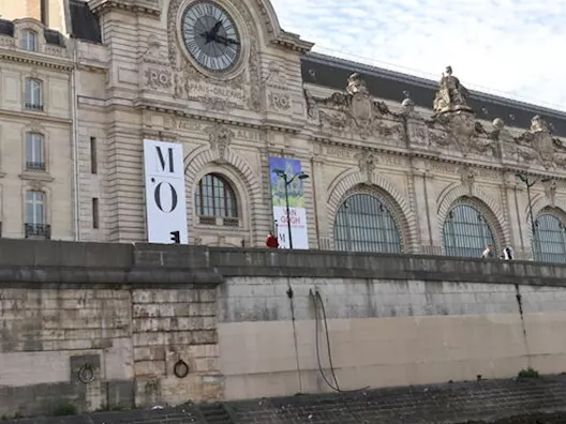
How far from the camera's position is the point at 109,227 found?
42.5m

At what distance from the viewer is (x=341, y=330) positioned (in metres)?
31.4

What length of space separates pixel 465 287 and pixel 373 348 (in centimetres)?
507

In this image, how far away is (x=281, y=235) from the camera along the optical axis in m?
48.2

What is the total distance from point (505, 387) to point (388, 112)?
26102 mm

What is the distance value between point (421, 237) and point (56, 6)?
78.2 ft

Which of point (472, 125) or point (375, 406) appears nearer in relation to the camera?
point (375, 406)

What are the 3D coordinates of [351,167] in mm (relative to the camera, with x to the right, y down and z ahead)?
(3507, -2313, 54517)

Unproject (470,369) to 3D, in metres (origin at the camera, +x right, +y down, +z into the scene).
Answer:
(6.02, 5.08, 34.55)

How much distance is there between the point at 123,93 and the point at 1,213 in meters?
7.54

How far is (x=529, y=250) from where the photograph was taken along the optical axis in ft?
208

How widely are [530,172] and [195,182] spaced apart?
88.8 ft

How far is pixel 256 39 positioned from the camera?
4997cm

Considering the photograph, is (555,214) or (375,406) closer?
(375,406)

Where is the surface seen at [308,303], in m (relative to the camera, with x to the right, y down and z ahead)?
(0.73, 2.66, 30.89)

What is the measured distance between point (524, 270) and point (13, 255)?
1951 cm

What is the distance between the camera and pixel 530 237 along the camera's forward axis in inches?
2521

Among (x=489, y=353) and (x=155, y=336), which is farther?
(x=489, y=353)

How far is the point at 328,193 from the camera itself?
52815 mm

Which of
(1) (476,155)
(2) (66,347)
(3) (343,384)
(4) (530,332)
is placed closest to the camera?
(2) (66,347)

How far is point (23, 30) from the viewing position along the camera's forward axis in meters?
42.3

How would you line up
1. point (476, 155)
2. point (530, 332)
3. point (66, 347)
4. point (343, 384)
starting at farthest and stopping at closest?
1. point (476, 155)
2. point (530, 332)
3. point (343, 384)
4. point (66, 347)

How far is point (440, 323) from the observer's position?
112 feet
